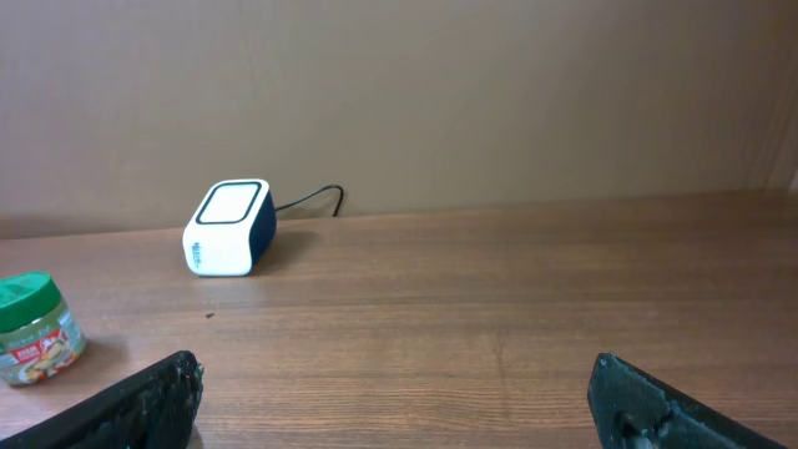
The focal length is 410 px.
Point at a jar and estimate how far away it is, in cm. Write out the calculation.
Position in the image: (43, 342)
Opposite edges: (43, 273), (43, 378)
Apparent span = 378 - 273 = 105 px
Physical span ≈ 9.4 cm
Distance = focal length × physical span / apparent span = 410 × 9.4 / 105 = 36.7 cm
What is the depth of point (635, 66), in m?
0.540
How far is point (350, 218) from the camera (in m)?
0.636
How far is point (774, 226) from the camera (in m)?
0.507
